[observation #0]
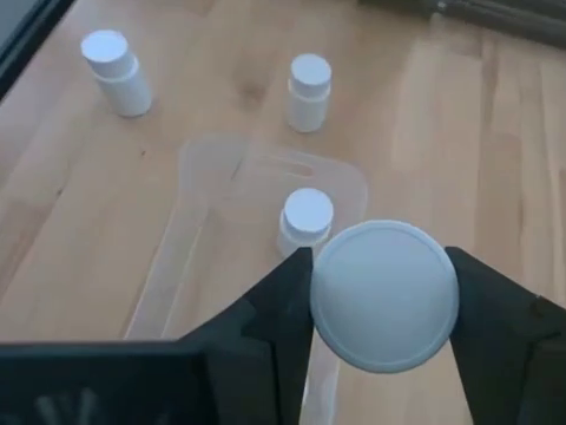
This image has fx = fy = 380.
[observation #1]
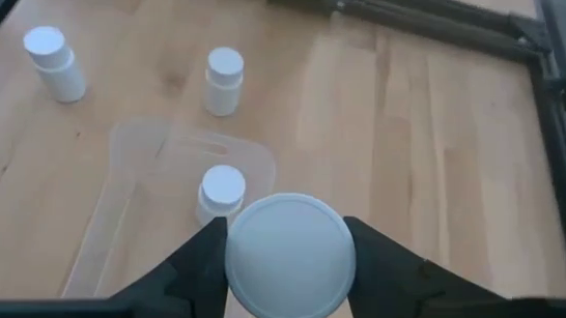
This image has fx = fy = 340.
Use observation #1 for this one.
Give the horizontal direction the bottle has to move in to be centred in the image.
right
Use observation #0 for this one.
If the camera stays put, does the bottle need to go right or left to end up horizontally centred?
right
